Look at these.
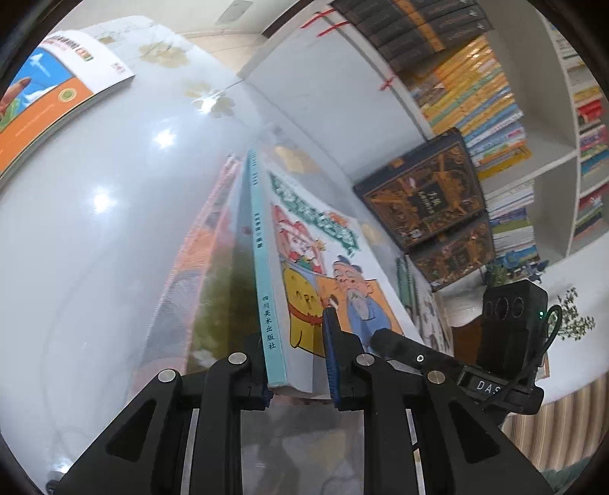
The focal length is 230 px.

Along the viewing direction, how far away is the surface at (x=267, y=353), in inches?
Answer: 3.2 inches
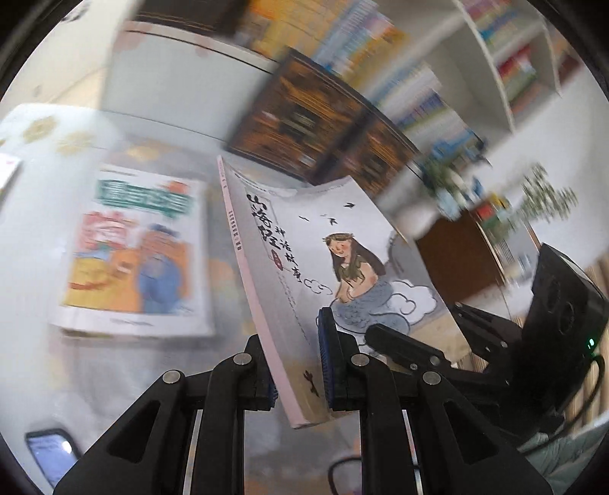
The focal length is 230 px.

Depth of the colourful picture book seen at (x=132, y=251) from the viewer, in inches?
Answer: 7.9 inches
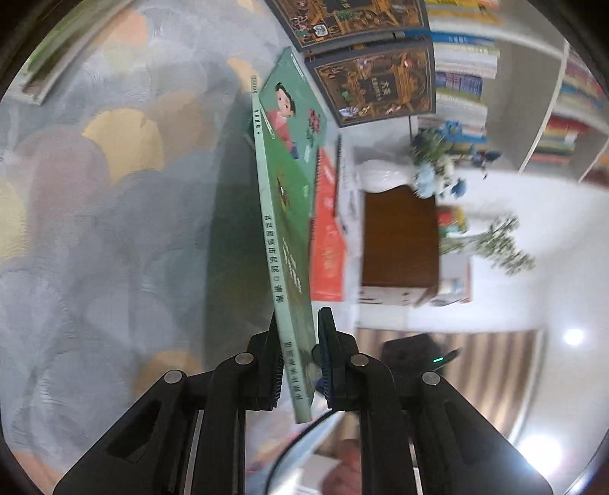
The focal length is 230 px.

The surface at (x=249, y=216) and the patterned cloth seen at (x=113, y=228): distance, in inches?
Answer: 4.6 inches
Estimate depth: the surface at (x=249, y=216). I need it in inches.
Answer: 7.6 inches
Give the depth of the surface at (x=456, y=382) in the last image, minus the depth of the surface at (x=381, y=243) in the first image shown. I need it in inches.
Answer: 36.2 inches
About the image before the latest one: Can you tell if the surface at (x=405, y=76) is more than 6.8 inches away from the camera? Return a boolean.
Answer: true
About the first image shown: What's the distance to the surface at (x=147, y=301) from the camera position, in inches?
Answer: 4.7 inches
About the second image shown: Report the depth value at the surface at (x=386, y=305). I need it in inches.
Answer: 6.3 inches
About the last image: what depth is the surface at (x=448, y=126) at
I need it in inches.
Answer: 17.2 inches
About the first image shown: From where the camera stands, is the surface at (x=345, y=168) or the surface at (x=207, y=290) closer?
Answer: the surface at (x=207, y=290)
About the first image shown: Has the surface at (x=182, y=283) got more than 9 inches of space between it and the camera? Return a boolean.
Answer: false
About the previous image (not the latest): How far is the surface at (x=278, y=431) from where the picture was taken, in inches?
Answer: 8.1 inches
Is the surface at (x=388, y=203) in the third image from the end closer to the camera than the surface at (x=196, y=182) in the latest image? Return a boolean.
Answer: false
